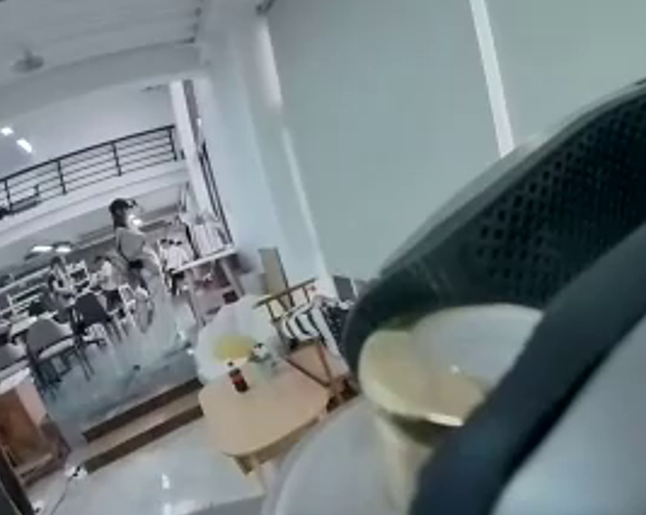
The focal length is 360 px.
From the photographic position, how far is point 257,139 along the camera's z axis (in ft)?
8.265

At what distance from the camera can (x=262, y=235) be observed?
10.415 feet

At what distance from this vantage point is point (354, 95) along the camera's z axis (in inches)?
65.13

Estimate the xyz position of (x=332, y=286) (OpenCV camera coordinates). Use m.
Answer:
(0.065, 0.209, 2.737)

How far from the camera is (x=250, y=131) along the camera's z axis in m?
2.581

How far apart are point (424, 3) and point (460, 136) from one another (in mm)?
483

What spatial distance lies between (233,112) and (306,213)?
3.296 feet

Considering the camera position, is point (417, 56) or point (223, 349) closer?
point (417, 56)

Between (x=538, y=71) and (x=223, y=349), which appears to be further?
(x=223, y=349)

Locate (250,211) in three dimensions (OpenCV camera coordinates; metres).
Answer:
(-0.615, -0.386, 3.293)

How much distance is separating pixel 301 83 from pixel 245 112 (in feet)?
1.837

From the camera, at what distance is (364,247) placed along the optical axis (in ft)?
6.525

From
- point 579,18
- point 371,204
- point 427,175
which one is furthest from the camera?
point 371,204

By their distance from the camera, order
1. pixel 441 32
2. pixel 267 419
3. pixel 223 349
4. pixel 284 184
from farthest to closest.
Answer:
pixel 223 349
pixel 284 184
pixel 267 419
pixel 441 32

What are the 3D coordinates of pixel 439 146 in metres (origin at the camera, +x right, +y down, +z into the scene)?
(0.381, -0.399, 1.225)

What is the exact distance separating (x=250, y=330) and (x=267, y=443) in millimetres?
1765

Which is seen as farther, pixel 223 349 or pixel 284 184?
pixel 223 349

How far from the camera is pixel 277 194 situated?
2.591 meters

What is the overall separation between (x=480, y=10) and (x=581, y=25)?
0.335 m

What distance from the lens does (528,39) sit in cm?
79.8

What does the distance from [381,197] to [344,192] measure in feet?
1.207

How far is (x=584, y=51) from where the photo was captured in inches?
26.30

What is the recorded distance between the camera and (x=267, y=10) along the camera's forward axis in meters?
2.393
